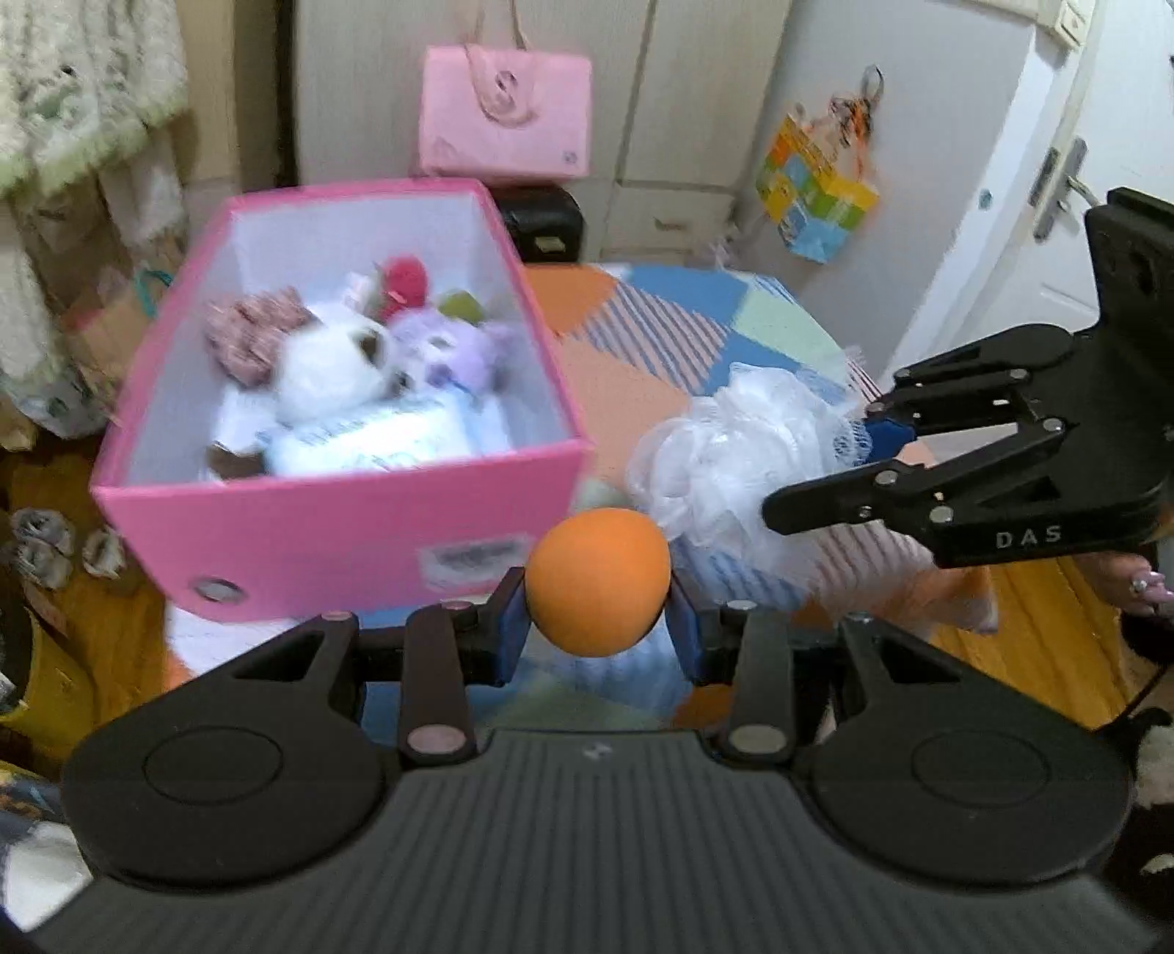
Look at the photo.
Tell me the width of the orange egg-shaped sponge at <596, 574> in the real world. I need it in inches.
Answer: Just about 1.5 in.
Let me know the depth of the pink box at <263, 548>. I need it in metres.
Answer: Roughly 0.192 m from the viewpoint.
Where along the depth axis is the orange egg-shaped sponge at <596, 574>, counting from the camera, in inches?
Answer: Looks like 5.3 in.
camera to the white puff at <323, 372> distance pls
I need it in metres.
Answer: I'd say 0.277 m.
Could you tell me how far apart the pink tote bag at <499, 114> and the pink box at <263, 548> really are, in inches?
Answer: It's about 36.6 in.
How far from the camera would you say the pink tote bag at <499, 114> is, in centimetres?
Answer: 85.2 cm from the camera.
